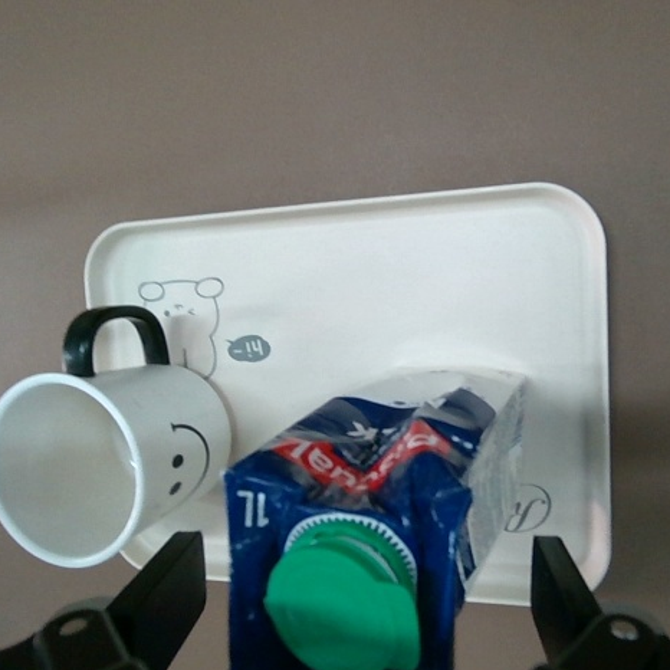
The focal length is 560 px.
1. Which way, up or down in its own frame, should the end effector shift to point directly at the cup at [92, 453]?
down
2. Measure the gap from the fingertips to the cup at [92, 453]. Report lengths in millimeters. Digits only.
252
